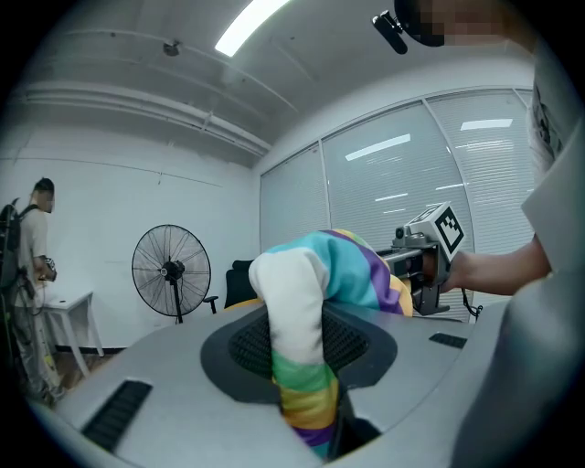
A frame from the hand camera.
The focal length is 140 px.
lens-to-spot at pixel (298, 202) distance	1.5 metres
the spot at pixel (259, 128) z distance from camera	2.2 metres
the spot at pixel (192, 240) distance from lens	1.0 metres
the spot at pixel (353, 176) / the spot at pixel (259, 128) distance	2.2 metres
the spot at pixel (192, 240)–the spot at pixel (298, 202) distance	1.1 metres
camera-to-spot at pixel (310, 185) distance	1.4 metres
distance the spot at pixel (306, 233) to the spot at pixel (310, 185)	0.5 metres
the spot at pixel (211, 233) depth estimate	1.7 metres
